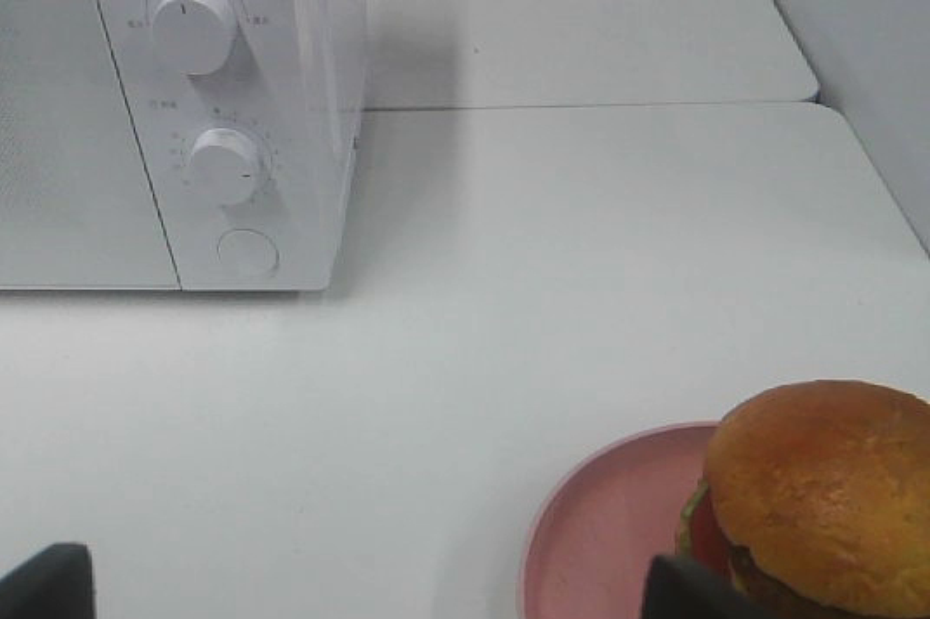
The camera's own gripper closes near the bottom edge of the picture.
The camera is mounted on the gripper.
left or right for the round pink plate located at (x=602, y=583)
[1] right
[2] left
1
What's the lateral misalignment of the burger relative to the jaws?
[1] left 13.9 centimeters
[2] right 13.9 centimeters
2
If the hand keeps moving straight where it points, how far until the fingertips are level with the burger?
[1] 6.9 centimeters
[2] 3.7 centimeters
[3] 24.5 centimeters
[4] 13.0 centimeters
4
